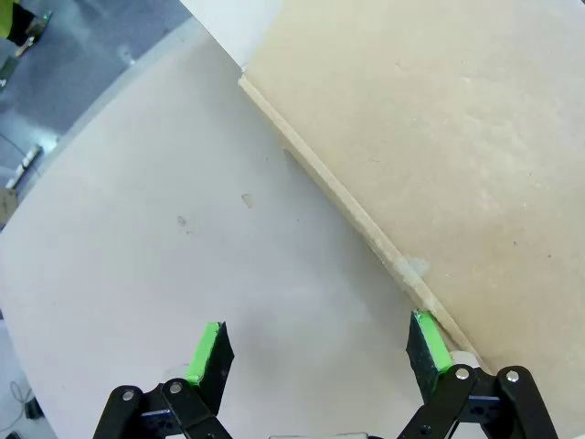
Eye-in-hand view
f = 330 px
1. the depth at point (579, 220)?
83 mm.
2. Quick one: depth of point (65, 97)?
1452 mm.
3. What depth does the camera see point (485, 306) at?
113 mm.
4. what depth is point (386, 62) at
111 mm.
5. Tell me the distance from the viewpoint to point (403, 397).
217 mm.
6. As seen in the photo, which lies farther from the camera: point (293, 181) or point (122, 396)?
Point (293, 181).
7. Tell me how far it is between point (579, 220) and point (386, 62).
90 mm.
